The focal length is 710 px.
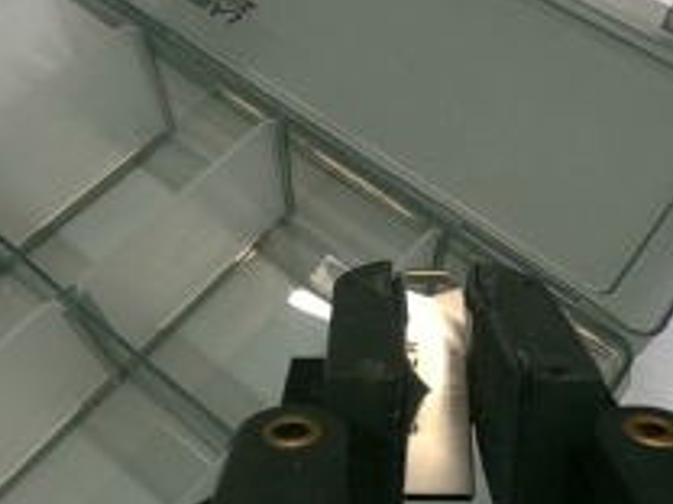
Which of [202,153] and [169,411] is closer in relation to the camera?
[169,411]

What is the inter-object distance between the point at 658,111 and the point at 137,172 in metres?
0.160

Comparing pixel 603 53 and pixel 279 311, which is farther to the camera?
pixel 603 53

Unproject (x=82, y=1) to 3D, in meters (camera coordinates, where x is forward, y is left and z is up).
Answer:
(0.202, 0.070, 0.069)

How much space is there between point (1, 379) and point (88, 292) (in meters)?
0.024

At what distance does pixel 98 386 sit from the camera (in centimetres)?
17.1

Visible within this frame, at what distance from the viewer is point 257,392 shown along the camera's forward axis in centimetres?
17.7

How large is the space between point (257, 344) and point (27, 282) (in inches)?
2.50

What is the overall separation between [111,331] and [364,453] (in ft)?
0.328

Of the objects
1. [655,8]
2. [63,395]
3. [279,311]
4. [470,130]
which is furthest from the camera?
[655,8]

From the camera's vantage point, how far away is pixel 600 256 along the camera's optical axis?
188mm

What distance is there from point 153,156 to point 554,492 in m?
0.172

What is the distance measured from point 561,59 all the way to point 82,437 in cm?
18.3

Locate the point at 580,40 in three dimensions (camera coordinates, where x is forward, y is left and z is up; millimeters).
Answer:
(235, -82, 71)

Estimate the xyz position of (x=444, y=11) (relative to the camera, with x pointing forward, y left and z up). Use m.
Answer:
(0.243, -0.038, 0.082)

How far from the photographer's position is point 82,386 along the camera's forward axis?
16.6 cm

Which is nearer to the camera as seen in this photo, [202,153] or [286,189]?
[286,189]

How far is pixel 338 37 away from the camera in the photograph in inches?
9.20

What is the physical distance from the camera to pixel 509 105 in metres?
0.219

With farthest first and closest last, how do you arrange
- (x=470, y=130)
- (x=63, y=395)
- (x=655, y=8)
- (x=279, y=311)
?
(x=655, y=8)
(x=470, y=130)
(x=279, y=311)
(x=63, y=395)

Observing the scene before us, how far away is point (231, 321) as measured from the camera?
187mm

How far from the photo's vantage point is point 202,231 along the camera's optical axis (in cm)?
17.1

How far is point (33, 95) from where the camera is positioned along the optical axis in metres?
0.173
